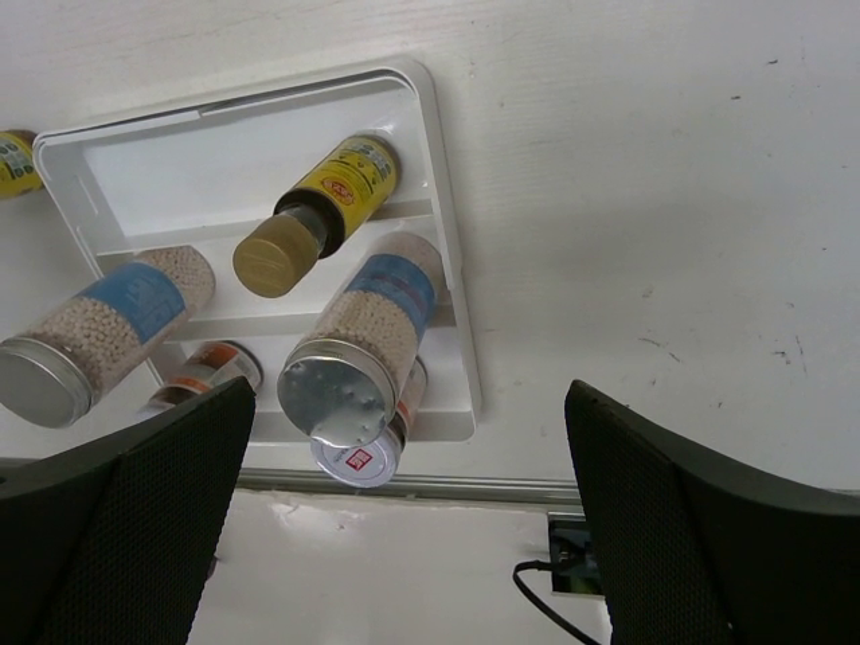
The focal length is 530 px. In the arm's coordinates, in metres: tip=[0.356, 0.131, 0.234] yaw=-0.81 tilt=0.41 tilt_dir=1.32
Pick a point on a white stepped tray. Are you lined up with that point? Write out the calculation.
White stepped tray: at (195, 171)
Where the gripper would land: (501, 181)
Gap right in the picture ≈ -0.216 m
Gap up in the picture ≈ -0.005 m
Picture right, in the arm's axes = (cos(yaw), sin(yaw)) = (cos(-0.81), sin(-0.81)) = (0.689, -0.724)
Picture up, in the arm's axes = (-sin(yaw), cos(yaw)) = (0.724, 0.689)
Move = gap right × picture right + gap up × picture up = -0.216 × (0.689, -0.724) + (-0.005) × (0.724, 0.689) = (-0.152, 0.153) m
Goal = tip + move = (0.356, 0.131) + (-0.152, 0.153) = (0.204, 0.284) m
Distance to move = √((-0.152)² + 0.153²) = 0.216 m
Lined up (within 0.02 m)? 0.216 ≥ 0.02, so no
